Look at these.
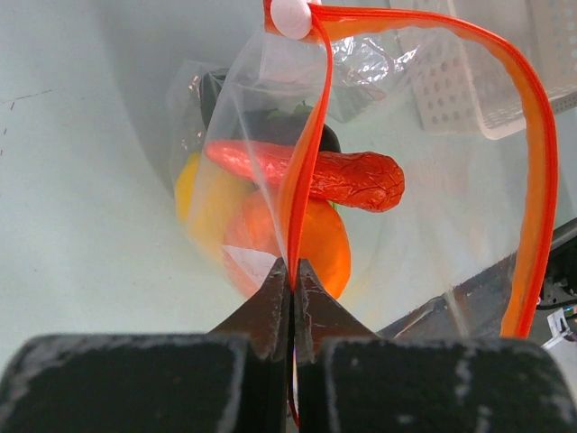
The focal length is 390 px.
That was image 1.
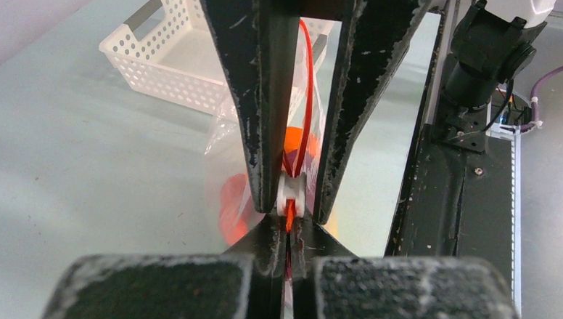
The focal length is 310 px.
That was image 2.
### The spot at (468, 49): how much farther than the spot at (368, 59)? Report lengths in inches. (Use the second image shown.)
Close to 11.9 in.

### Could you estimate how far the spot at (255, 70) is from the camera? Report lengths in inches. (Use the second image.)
3.1 in from the camera.

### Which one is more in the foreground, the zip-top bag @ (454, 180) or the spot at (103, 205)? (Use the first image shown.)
The spot at (103, 205) sits closer.

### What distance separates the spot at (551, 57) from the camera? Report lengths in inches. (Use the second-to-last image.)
Estimated at 17.0 in.

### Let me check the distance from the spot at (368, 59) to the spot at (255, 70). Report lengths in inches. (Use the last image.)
My estimate is 1.1 in.

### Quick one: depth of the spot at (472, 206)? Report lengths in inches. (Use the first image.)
Around 17.0 in.

